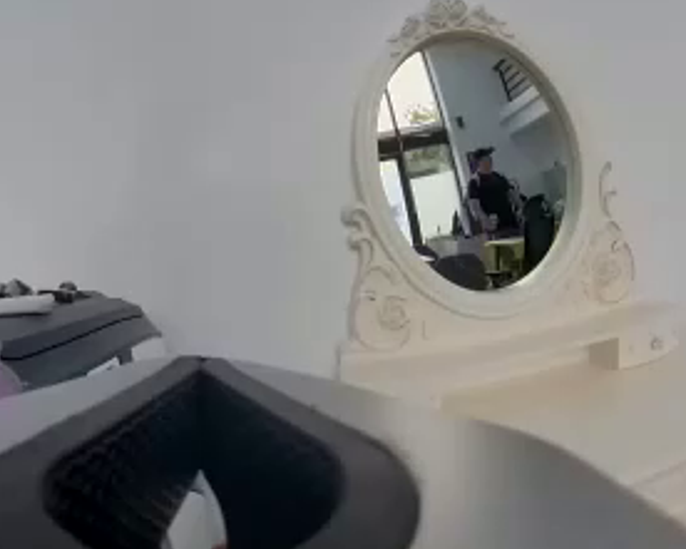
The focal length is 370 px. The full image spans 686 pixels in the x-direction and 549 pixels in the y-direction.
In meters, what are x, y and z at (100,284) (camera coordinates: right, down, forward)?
(-0.580, 0.050, 0.802)

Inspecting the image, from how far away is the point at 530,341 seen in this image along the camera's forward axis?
851 mm

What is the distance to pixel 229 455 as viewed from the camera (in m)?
0.097

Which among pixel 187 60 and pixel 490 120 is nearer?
pixel 187 60

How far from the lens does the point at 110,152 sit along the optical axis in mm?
761

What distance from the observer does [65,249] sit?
788mm

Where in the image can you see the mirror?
(478, 167)

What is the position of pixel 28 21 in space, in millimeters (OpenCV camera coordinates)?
(-911, -755, 685)

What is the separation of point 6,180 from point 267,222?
790mm

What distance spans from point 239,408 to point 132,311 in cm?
59.6

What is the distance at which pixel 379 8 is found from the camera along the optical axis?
2.454ft

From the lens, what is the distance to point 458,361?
0.833 metres

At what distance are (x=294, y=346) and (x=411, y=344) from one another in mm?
242

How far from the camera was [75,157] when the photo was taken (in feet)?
2.485

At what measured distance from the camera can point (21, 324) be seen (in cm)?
35.1

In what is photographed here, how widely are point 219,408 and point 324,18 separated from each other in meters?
0.888
